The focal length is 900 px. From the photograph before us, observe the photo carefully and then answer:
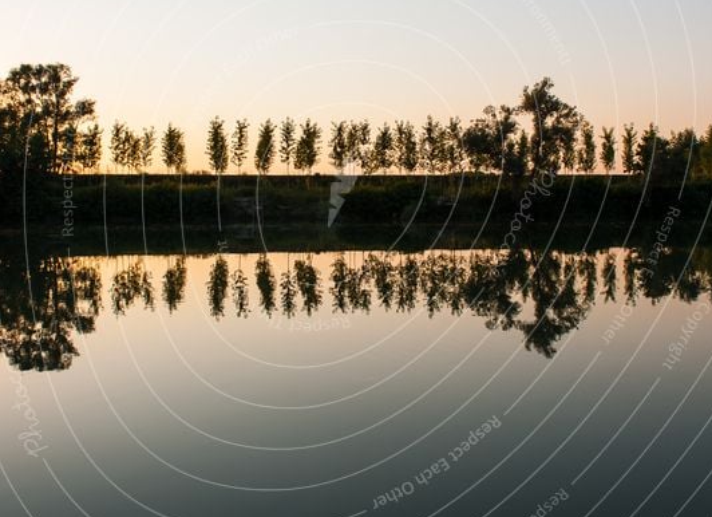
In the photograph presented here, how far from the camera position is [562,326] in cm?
1395

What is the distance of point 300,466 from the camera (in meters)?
7.49

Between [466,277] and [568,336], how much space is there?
732cm

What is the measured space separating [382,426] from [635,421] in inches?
96.1

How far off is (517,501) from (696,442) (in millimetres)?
2338

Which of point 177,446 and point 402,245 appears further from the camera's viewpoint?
point 402,245

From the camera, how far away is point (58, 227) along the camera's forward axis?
39.7m

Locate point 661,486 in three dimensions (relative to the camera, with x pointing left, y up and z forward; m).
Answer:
(-2.34, -1.74, 6.98)

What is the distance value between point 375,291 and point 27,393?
9083 mm

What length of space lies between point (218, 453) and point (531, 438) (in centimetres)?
283

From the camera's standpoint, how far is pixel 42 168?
4034 cm

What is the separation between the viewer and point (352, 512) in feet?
21.4

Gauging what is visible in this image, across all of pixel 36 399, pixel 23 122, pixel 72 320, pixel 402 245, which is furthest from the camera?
pixel 23 122

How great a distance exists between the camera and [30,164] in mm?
40290

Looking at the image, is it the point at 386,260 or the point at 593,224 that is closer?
the point at 386,260

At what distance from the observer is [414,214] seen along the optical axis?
43.0 metres

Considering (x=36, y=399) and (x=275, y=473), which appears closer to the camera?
(x=275, y=473)

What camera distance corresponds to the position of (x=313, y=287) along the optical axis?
61.9ft

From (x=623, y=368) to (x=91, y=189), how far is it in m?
33.7

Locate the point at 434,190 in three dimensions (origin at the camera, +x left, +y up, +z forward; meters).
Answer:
(-4.04, 3.50, 46.38)

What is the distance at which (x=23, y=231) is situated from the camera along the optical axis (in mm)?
38409

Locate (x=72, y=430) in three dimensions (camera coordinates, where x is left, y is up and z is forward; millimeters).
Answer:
(2682, -1628, 8530)

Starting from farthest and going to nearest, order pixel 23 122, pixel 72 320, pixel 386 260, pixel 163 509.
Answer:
pixel 23 122 > pixel 386 260 > pixel 72 320 > pixel 163 509
